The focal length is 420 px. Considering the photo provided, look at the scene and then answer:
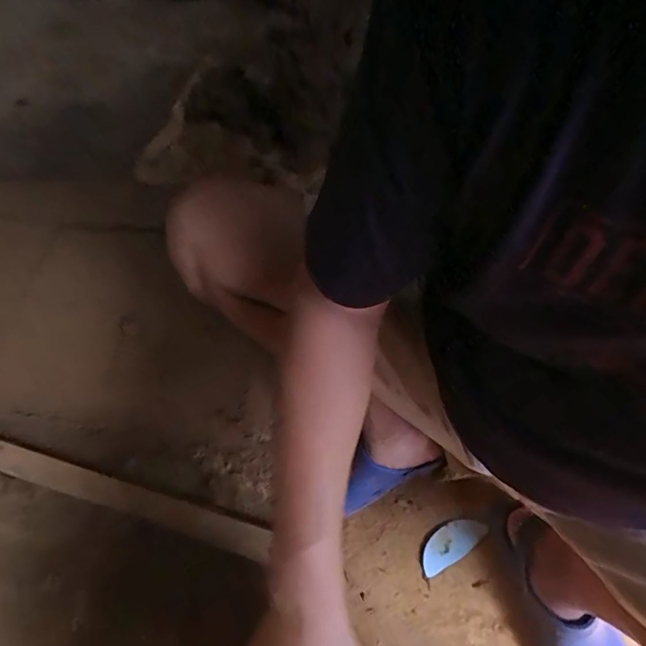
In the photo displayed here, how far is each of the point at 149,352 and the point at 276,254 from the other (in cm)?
34.0

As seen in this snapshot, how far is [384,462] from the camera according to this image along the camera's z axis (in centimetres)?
60.7

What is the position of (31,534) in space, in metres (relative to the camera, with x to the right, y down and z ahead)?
(-0.459, 0.332, 0.666)

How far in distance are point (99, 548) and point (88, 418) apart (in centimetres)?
21.5

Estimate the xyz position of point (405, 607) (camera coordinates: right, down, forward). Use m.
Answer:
(0.123, 0.422, 0.628)

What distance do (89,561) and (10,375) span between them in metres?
0.352

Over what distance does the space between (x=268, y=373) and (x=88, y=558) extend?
0.385m

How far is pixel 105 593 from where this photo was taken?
2.052 ft

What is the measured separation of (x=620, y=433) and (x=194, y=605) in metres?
0.615

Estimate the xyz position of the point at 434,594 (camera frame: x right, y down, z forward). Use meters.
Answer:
(0.169, 0.409, 0.637)

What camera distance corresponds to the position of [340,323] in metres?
0.378

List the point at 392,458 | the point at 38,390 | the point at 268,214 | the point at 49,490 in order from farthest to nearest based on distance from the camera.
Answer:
the point at 38,390
the point at 49,490
the point at 392,458
the point at 268,214

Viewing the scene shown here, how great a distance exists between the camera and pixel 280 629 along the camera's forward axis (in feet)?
0.996

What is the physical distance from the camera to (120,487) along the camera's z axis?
65.1 cm

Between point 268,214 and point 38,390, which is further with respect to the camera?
point 38,390

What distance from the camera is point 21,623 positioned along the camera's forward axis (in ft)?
2.041

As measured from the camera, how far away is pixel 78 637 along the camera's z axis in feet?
1.999

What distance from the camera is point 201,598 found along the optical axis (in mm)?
614

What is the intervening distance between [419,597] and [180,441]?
1.475 ft

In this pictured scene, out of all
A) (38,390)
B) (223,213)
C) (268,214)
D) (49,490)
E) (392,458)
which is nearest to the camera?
(223,213)

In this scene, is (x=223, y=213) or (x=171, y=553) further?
(x=171, y=553)

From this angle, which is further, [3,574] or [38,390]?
[38,390]

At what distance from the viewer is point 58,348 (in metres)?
0.780
